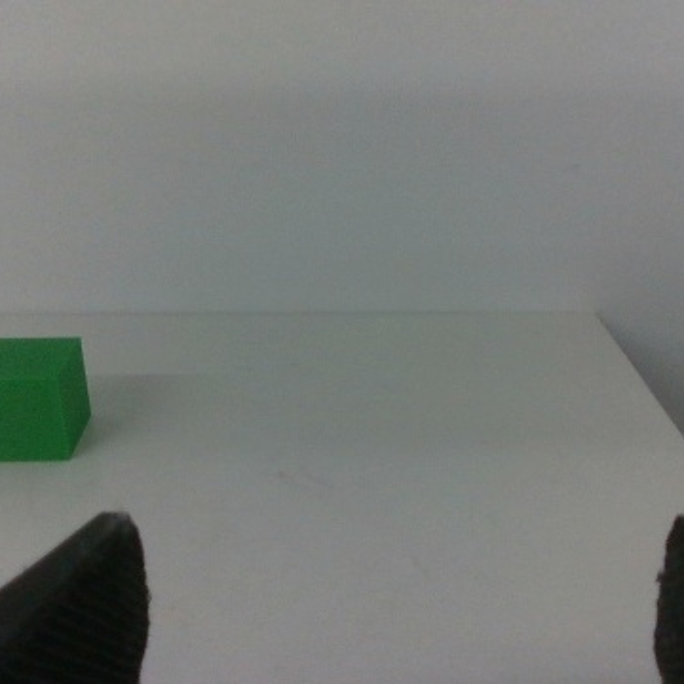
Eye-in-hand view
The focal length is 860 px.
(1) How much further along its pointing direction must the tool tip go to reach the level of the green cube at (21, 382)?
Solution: Moving straight along its axis, the tool tip reaches the level of the green cube at (21, 382) after 0.310m.
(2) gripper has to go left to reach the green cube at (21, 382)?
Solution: yes
